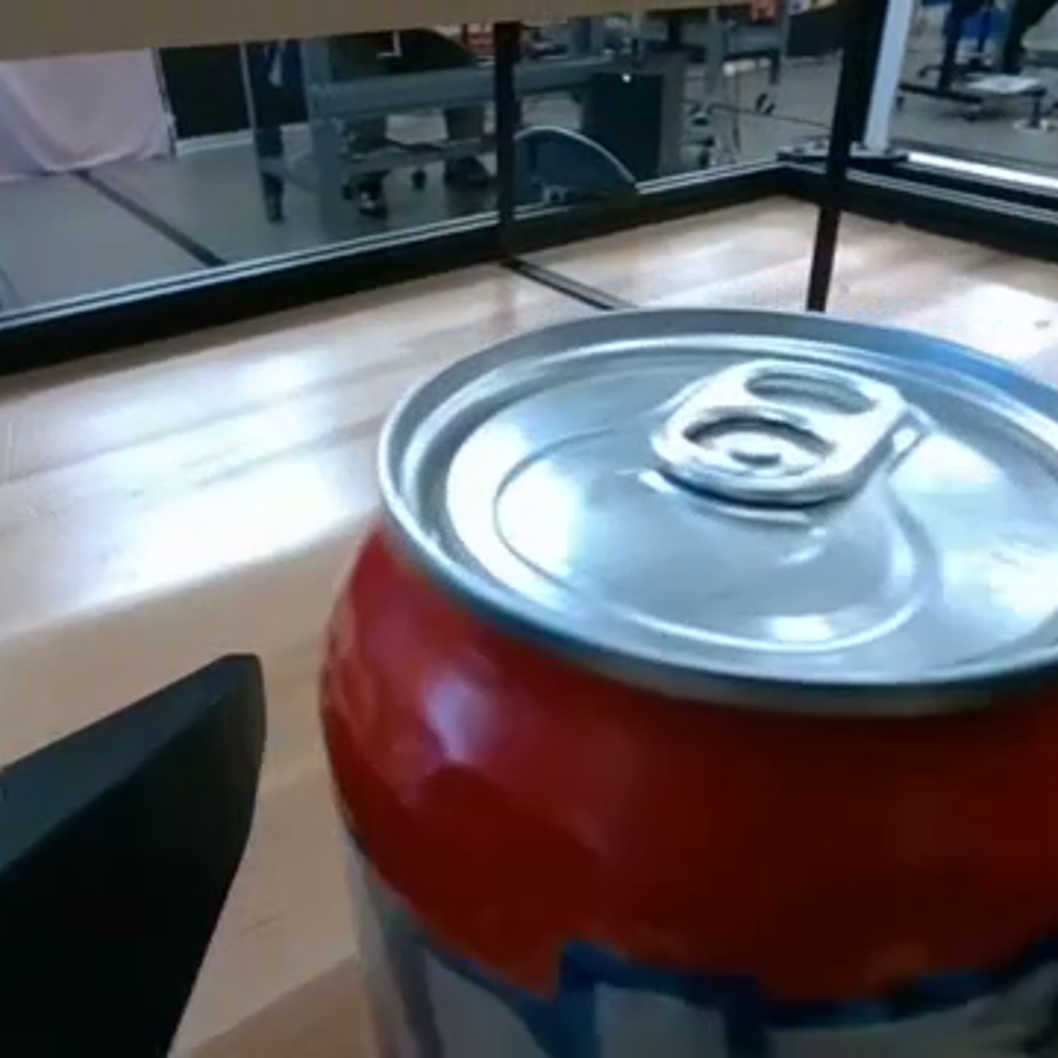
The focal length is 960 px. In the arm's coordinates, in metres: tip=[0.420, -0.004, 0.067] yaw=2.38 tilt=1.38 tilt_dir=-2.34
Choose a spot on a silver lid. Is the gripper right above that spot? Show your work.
Silver lid: at (777, 504)
Spot straight below the gripper: (614, 702)
Gap right in the picture: about 0.006 m
Gap up in the picture: about -0.026 m, after correcting for the viewing angle (in raw pixels, the point is above the landing spot)
Picture right, in the arm's axes = (cos(yaw), sin(yaw)) = (cos(2.38), sin(2.38)) = (-0.724, 0.690)
Picture up, in the arm's axes = (-sin(yaw), cos(yaw)) = (-0.690, -0.724)
Move = gap right * picture right + gap up * picture up = 0.006 * (-0.724, 0.690) + (-0.026) * (-0.690, -0.724) = (0.014, 0.023) m
New position = tip + move = (0.420, -0.004) + (0.014, 0.023) = (0.434, 0.019) m
Distance to move = sqrt(0.014^2 + 0.023^2) = 0.027 m
Lined up (within 0.02 m)? 0.027 >= 0.02, so no
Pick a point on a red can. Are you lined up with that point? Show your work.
Red can: at (765, 739)
Spot straight below the gripper: (614, 702)
Gap right in the picture: about 0.002 m
Gap up in the picture: about -0.044 m
Picture right, in the arm's axes = (cos(yaw), sin(yaw)) = (cos(2.38), sin(2.38)) = (-0.724, 0.690)
Picture up, in the arm's axes = (-sin(yaw), cos(yaw)) = (-0.690, -0.724)
Move = gap right * picture right + gap up * picture up = 0.002 * (-0.724, 0.690) + (-0.044) * (-0.690, -0.724) = (0.029, 0.033) m
New position = tip + move = (0.420, -0.004) + (0.029, 0.033) = (0.449, 0.029) m
Distance to move = sqrt(0.029^2 + 0.033^2) = 0.044 m
Lined up (within 0.02 m)? 0.044 >= 0.02, so no
